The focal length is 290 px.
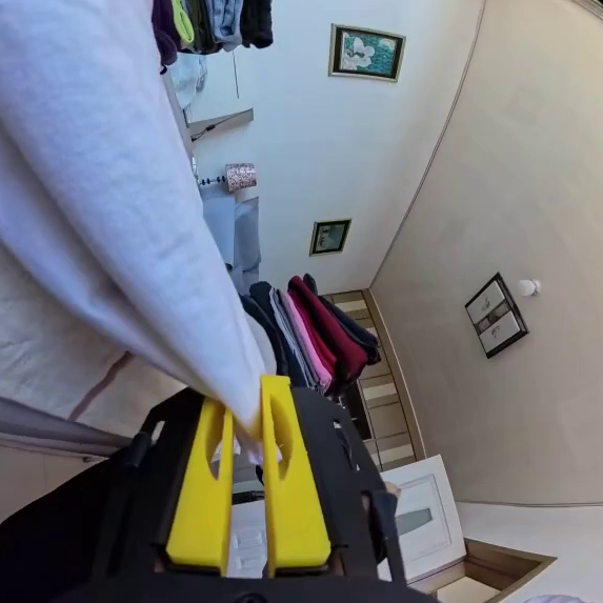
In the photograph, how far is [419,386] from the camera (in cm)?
370.4

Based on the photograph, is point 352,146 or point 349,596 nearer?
point 349,596

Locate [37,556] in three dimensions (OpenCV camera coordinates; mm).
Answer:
(-310, 289, 159)

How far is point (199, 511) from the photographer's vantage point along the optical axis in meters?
0.06

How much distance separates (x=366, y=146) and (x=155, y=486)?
3169 millimetres

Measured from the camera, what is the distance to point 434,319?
3.38 metres

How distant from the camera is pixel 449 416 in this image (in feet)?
10.13

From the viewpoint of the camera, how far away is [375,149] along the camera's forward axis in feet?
9.11

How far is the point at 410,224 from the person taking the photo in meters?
3.61

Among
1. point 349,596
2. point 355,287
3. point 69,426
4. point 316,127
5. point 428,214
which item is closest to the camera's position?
point 349,596

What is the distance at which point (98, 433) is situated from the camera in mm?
192

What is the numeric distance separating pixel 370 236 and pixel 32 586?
4.09m

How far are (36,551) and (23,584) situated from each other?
0.201 feet

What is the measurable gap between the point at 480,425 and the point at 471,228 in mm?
1896

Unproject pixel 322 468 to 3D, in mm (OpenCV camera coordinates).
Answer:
(8, 46, 75)

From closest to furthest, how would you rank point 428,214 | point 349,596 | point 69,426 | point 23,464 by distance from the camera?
1. point 349,596
2. point 69,426
3. point 23,464
4. point 428,214

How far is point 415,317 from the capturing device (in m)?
3.76

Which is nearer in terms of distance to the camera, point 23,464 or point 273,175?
point 23,464

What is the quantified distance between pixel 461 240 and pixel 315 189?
1.53 metres

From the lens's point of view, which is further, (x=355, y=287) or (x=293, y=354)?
(x=355, y=287)

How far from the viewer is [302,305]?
829 millimetres

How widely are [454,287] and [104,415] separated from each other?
3351 mm

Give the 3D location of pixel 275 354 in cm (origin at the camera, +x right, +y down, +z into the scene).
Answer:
(-6.8, 13.8, 77.4)
